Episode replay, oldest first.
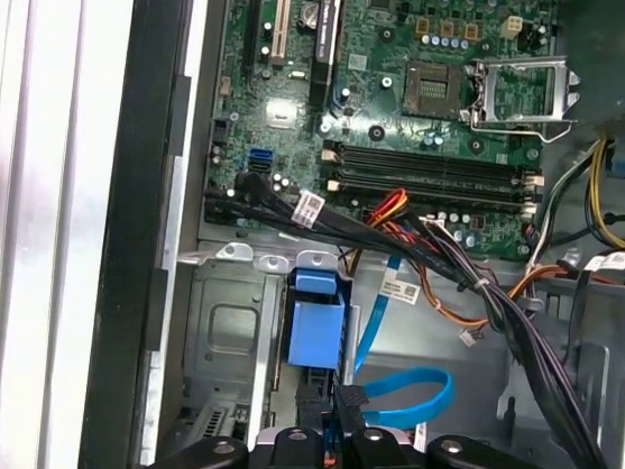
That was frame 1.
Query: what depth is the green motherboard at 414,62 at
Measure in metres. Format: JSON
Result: {"answer_m": 0.334}
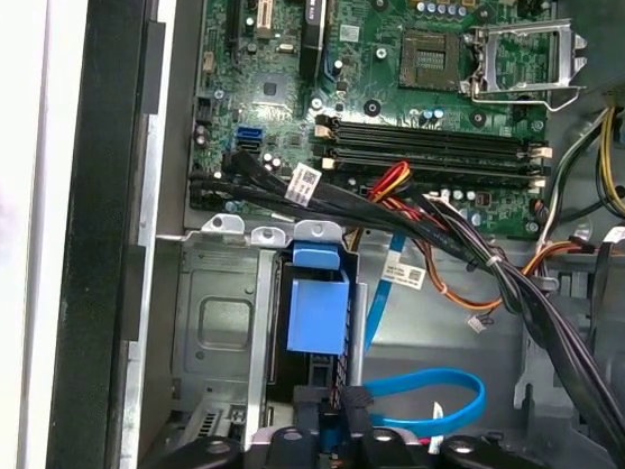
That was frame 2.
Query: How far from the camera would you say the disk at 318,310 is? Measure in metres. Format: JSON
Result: {"answer_m": 0.163}
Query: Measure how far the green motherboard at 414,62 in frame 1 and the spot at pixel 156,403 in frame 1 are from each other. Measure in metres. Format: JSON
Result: {"answer_m": 0.288}
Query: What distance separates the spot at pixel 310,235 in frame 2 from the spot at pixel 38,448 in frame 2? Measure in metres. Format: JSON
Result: {"answer_m": 0.285}
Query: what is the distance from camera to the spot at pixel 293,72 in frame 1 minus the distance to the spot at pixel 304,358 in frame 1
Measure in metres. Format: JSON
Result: {"answer_m": 0.141}
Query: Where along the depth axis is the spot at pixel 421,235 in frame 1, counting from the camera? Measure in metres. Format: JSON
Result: {"answer_m": 0.283}
